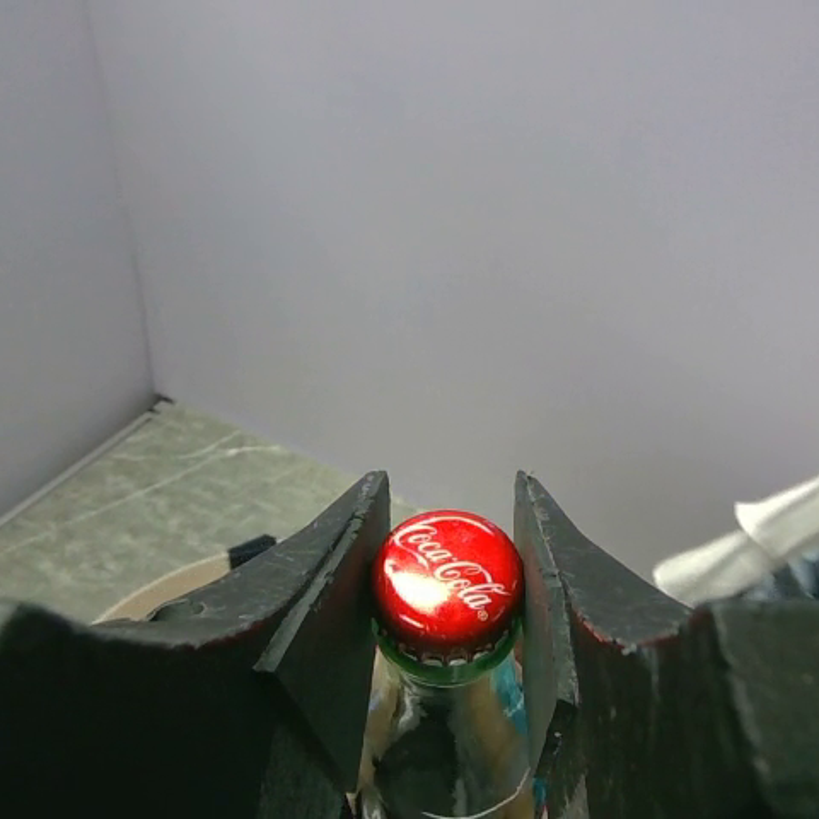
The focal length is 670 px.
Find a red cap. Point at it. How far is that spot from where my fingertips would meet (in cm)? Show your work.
Where the fingertips would meet: at (449, 489), depth ≈ 14.9 cm
Red cap: at (447, 567), depth ≈ 11.7 cm
Ahead = object depth - fingertip depth = 11.7 - 14.9 = -3.2 cm
Right of the fingertips ≈ 0.1 cm
Down from the fingertips ≈ 1.0 cm
Distance = √(ahead² + right² + down²) = √((-3.2)² + 0.1² + 1.0²) = 3.4 cm
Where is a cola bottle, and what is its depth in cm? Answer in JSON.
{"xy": [447, 746], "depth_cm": 14.1}
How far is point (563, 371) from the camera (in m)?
0.723
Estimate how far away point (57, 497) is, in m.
0.834
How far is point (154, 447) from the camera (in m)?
0.921
